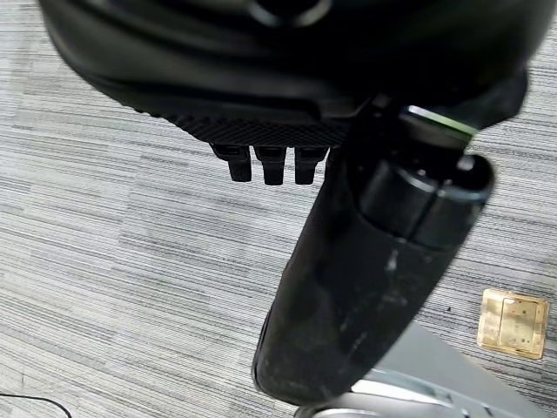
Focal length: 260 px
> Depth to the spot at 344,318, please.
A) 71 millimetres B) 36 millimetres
A
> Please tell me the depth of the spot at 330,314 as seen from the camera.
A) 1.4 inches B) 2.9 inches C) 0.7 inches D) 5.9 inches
B
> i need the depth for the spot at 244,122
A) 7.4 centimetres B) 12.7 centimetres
A
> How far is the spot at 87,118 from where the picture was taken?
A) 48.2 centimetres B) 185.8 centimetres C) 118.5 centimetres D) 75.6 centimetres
D
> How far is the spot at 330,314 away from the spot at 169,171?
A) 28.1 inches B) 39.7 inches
A
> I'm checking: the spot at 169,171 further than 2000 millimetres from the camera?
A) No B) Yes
A
